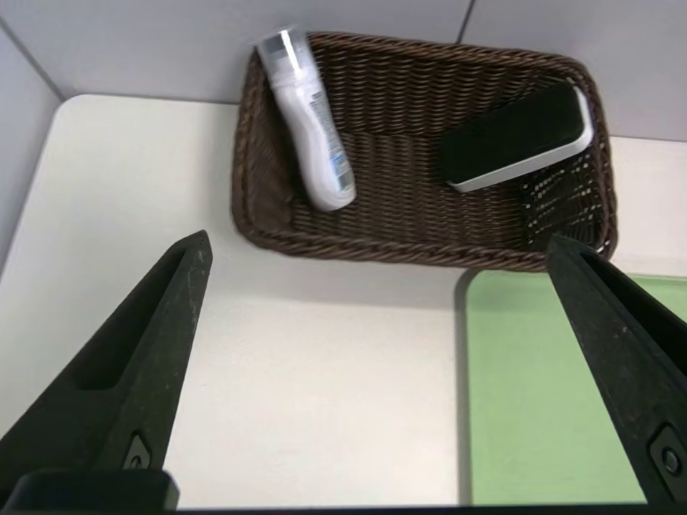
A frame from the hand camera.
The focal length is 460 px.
Q1. depth of the basket at 417,93
A1. approximately 17.1in

Q2. please estimate depth for the point at 118,191
A2. approximately 18.0in

Q3. Using depth, how far is the basket at 417,93 from the point at 622,115?
A3. approximately 8.8in

Q4. Is the gap between the camera and the point at 86,123 smaller than 50in? Write 1 for yes and 0 for no.
A4. 1

Q5. camera to the point at 622,115 distance pls
A5. approximately 18.6in

Q6. What is the distance between the camera and the point at 411,286?
A6. approximately 17.1in

Q7. Let me check the distance from the point at 104,440 to the point at 411,286.
A7. approximately 15.1in

